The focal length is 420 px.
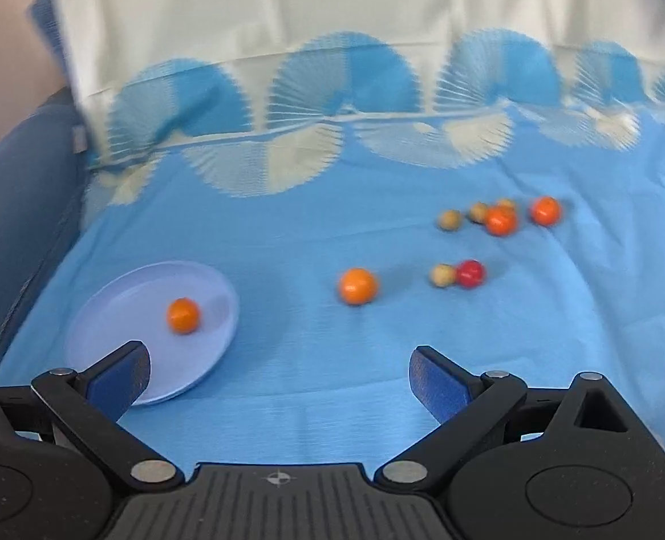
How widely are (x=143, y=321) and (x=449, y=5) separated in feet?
2.230

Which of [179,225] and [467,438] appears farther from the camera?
[179,225]

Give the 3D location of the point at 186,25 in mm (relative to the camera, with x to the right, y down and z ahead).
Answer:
(-230, -400, 585)

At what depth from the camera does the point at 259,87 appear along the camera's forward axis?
25.41 inches

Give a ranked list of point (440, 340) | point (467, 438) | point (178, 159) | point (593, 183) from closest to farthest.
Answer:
point (467, 438) < point (440, 340) < point (593, 183) < point (178, 159)

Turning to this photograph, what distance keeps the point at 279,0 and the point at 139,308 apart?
519 millimetres

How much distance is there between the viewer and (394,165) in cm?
60.7

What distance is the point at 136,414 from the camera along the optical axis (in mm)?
354

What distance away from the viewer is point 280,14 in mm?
599

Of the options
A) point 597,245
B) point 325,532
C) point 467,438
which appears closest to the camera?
point 325,532

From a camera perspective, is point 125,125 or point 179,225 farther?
point 125,125

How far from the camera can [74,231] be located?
23.16 inches

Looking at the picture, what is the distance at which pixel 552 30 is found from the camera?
24.27 inches

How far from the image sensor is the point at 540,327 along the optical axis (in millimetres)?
382

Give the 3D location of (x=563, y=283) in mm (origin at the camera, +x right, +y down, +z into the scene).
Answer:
(250, 17, 413)

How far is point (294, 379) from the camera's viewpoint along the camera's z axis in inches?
14.94

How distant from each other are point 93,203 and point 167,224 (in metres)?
0.197

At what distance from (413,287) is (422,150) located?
0.273 meters

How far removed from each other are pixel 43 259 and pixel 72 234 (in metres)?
0.092

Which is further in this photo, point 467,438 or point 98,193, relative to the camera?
point 98,193

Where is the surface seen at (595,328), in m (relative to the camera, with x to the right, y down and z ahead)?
(0.262, 0.060, 0.364)

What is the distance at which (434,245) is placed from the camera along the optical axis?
48.7cm

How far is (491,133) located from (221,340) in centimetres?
52.0
